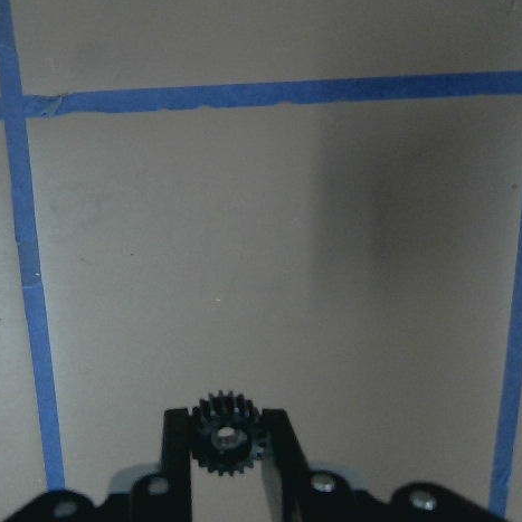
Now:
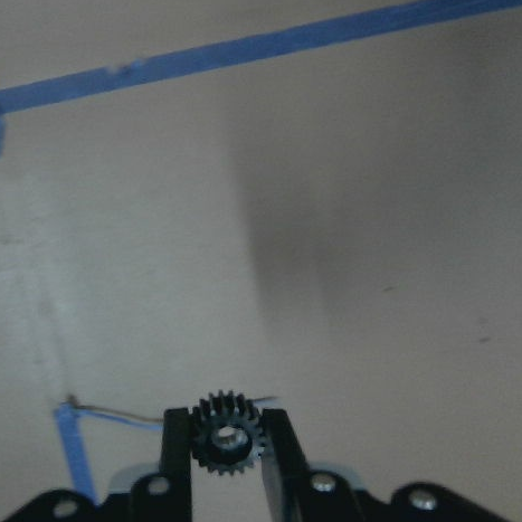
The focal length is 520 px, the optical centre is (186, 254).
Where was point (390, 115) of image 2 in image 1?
out of view
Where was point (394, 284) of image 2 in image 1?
out of view
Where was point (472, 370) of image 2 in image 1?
out of view
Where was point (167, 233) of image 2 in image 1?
out of view
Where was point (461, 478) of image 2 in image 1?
out of view
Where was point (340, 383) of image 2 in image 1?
out of view
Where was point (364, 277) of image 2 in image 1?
out of view
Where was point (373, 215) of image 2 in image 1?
out of view
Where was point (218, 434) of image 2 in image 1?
on the gripper
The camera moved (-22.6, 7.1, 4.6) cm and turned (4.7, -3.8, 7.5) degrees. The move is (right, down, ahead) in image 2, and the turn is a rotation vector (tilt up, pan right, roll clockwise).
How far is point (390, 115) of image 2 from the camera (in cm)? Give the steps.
Match in image 1: out of view, so can't triangulate
Depth by eye ≈ 21.4 cm
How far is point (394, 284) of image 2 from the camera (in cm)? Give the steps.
Match in image 1: out of view, so can't triangulate
Depth by eye ≈ 22.5 cm
